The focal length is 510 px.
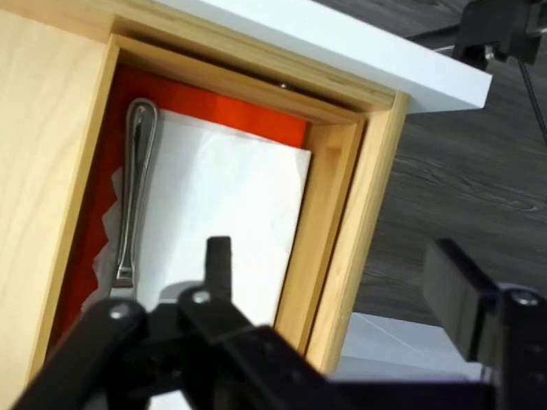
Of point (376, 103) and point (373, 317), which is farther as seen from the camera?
point (373, 317)

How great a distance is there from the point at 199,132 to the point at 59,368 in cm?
24.0

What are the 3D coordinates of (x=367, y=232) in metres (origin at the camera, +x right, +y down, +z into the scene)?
(0.055, 0.016, 0.307)

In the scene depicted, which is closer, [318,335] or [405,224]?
[318,335]

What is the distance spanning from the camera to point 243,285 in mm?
339

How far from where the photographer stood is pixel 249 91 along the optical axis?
0.293 metres

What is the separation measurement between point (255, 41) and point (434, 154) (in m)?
1.131

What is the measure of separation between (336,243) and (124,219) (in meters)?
0.132

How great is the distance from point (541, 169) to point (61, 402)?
157.8 centimetres

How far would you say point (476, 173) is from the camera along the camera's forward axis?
137.2cm

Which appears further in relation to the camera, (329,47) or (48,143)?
(48,143)

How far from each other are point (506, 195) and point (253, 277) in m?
1.257

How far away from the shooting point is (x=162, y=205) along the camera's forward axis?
0.318m

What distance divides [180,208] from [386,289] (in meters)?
1.073

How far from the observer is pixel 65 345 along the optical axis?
99 mm

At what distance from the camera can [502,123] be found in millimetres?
1382

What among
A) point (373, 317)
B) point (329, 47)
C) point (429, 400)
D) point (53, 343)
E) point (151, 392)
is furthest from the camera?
point (373, 317)

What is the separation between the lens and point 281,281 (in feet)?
1.134

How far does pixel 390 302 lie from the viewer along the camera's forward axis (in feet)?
4.348

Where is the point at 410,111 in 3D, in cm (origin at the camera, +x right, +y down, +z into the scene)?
(8.7, -6.0, 33.5)

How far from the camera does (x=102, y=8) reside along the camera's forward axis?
240 mm

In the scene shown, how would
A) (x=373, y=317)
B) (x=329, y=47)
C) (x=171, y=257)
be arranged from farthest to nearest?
(x=373, y=317)
(x=171, y=257)
(x=329, y=47)

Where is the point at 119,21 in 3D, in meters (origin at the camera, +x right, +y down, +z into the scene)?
(-0.076, -0.091, 0.250)
